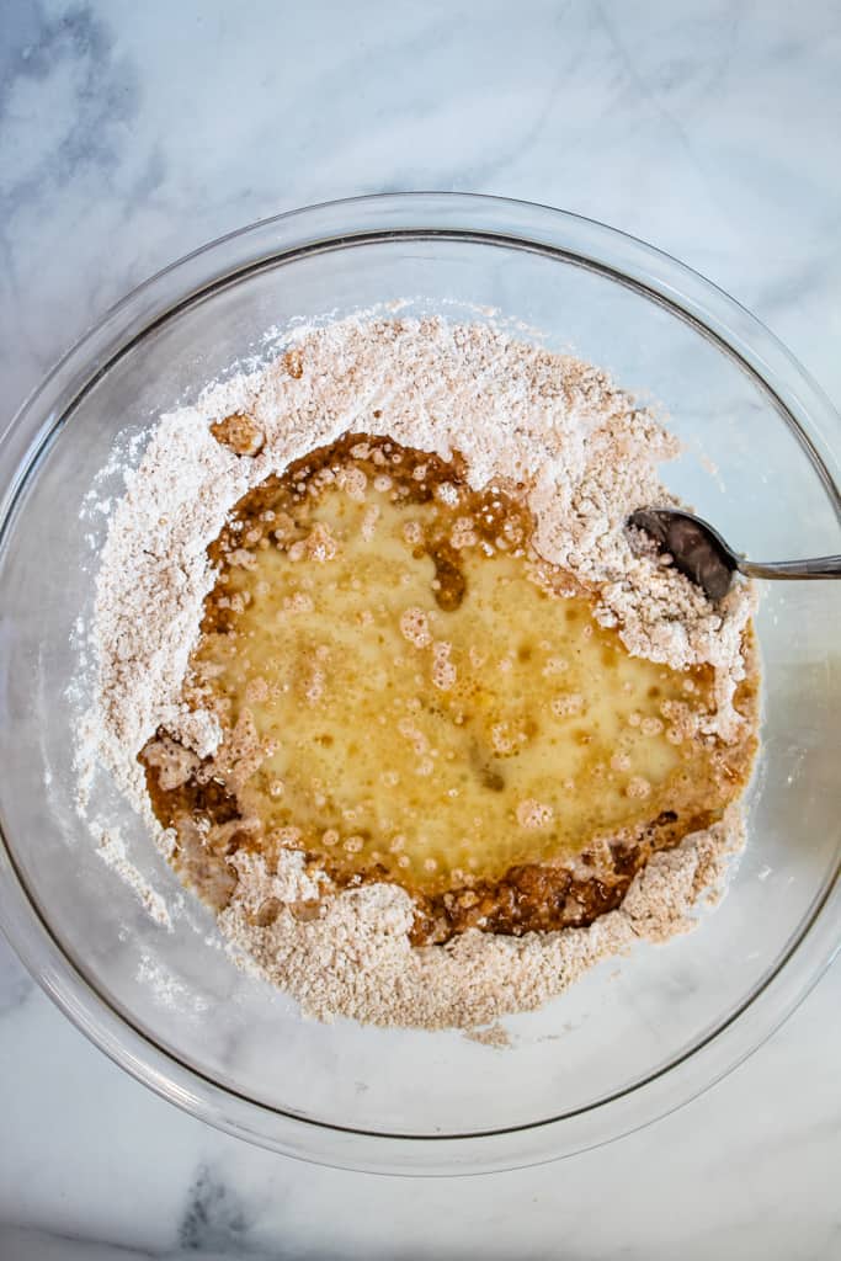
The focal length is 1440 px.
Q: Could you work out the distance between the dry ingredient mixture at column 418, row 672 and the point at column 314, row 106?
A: About 16.3 centimeters.
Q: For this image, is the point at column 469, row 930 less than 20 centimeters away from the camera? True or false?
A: False
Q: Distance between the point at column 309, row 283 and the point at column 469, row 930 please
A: About 18.6 centimeters.
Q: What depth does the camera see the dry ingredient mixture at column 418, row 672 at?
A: Its depth is about 41.3 centimeters.
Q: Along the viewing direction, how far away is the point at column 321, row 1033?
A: It's roughly 40.4 centimeters from the lens.
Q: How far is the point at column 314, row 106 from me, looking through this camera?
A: Looks like 40.7 centimeters.
